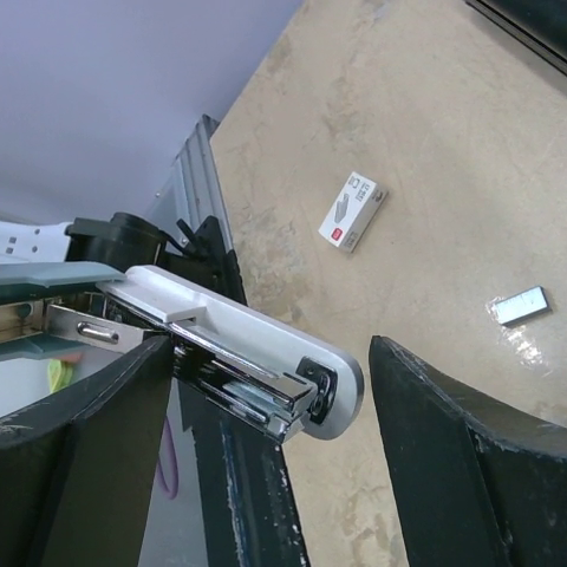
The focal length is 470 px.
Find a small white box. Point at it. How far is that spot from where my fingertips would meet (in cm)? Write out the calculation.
Where the fingertips would meet: at (271, 346), depth ≈ 14.9 cm
Small white box: at (354, 207), depth ≈ 34.0 cm
Forward = object depth - fingertip depth = 34.0 - 14.9 = 19.1 cm
Right of the fingertips ≈ 5.9 cm
Down from the fingertips ≈ -7.9 cm
Total distance = sqrt(forward^2 + right^2 + down^2) = sqrt(19.1^2 + 5.9^2 + (-7.9)^2) = 21.5 cm
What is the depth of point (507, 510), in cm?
6.2
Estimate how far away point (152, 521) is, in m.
0.467
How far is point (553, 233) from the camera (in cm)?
23.8
